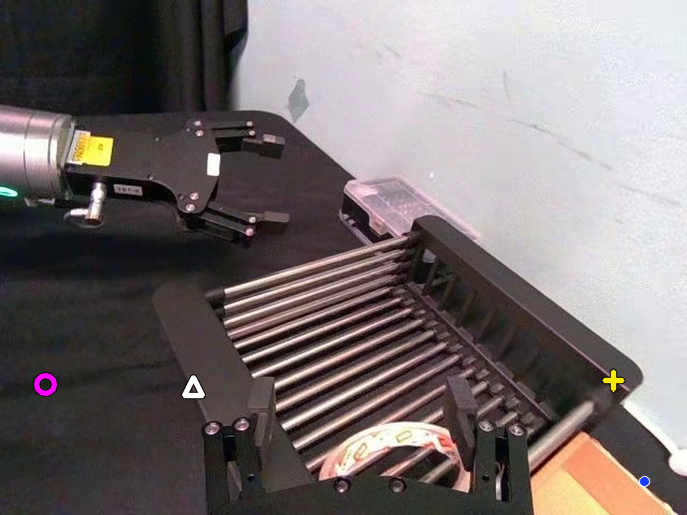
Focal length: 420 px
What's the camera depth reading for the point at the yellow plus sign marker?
Roughly 276 mm

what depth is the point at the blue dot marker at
Roughly 315 mm

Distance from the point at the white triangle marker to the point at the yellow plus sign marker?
Roughly 262 mm

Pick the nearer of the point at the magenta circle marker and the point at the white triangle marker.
The point at the white triangle marker

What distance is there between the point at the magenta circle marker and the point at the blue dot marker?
Roughly 447 mm

